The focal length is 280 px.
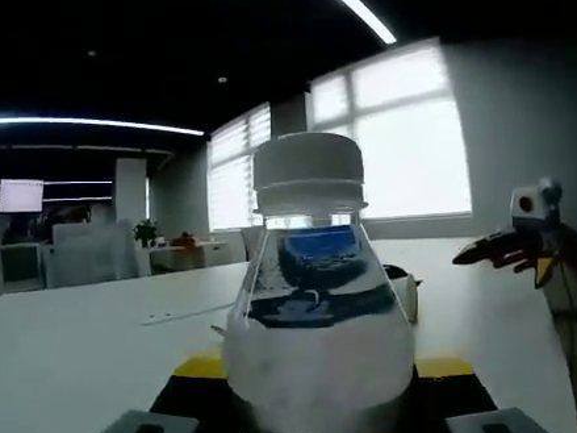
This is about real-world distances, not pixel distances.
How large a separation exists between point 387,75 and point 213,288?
280.1 cm

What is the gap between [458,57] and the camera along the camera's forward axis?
198.3 cm

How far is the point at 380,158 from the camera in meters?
2.711

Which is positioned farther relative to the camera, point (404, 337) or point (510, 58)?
point (510, 58)

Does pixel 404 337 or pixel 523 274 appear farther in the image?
pixel 523 274

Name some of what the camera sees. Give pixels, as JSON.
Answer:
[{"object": "clear water bottle", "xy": [314, 345]}]

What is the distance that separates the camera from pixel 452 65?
2.039 m

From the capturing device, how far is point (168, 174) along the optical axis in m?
6.371

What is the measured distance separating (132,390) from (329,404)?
0.273 meters

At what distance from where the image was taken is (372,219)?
2.810m

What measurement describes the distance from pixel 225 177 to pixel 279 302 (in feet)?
15.771

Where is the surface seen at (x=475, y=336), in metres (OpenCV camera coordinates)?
(0.231, 0.153, 0.270)

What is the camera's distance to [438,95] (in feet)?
7.203

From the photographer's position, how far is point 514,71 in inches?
62.61

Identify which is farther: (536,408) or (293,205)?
(536,408)

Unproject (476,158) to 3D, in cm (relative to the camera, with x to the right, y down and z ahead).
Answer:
(161.1, -52.6, 198.6)

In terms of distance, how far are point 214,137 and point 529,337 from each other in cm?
535.6

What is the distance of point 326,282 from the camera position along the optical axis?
2.95 inches
